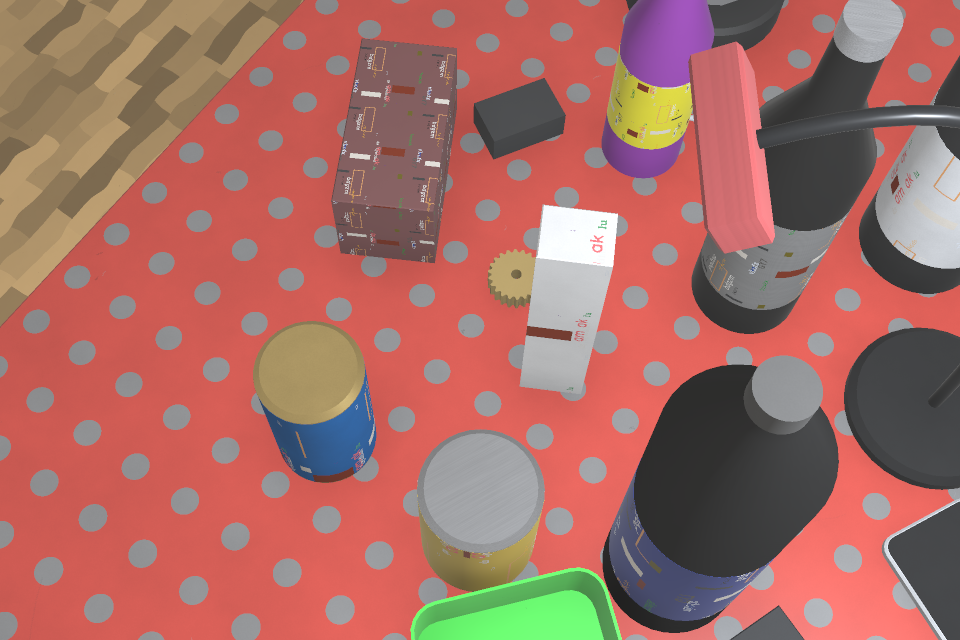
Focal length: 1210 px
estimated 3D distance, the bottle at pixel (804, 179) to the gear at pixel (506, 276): 25 centimeters
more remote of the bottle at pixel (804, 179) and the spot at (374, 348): The spot at (374, 348)
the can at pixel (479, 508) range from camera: 69 centimeters
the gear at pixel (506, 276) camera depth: 86 centimeters
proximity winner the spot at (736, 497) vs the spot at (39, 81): The spot at (736, 497)
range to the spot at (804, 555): 80 centimeters
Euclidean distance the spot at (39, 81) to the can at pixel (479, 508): 135 centimeters
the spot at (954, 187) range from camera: 76 centimeters
